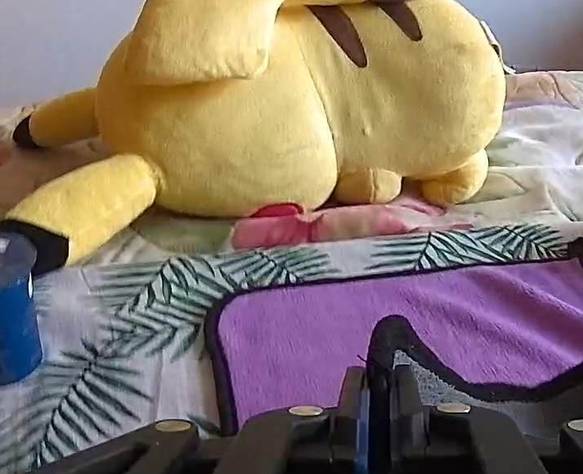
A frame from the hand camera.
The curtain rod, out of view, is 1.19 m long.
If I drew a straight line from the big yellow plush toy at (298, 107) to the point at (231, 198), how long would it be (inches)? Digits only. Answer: 3.7
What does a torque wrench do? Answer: It tightens a bolt or nut to a set torque.
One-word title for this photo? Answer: Plushie
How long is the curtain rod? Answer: 1.19 m
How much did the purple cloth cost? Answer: Can't tell from the photo.
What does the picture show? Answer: A big yellow plush toy lies on a floral bedspread behind a purple cloth with black edging, with a blue object at the left and a black gripper in front.
